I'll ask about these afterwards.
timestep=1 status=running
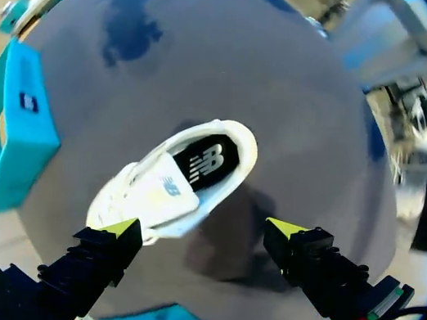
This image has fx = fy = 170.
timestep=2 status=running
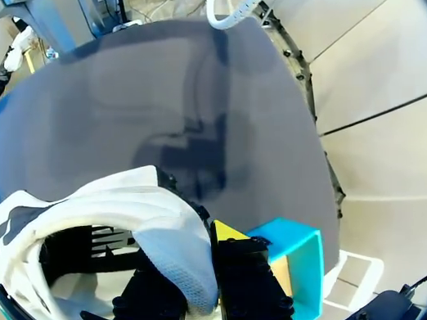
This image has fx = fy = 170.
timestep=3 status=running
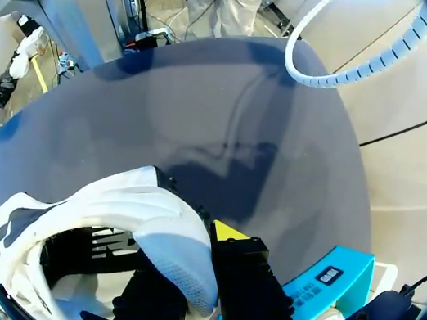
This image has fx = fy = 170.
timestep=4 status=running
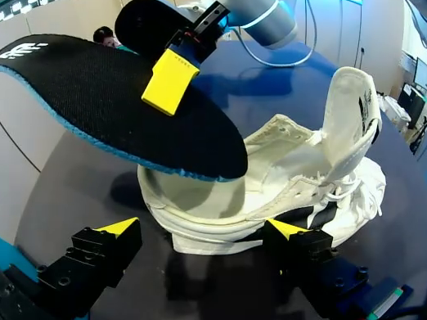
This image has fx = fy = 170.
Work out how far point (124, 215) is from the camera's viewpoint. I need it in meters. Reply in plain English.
It's about 0.215m away.
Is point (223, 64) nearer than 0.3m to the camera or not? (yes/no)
No
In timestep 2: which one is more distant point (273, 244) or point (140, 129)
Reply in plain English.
Point (140, 129) is the more distant one.
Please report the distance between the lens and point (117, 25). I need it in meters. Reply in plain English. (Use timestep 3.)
About 0.472m from the camera.
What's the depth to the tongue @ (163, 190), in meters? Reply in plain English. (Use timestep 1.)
Roughly 0.168m.
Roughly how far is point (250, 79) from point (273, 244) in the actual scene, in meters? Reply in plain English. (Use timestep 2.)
Straight line: 0.403m.
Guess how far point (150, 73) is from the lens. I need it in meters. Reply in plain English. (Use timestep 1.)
Roughly 0.262m from the viewpoint.
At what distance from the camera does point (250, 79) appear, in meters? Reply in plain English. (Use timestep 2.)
Looks like 0.428m.
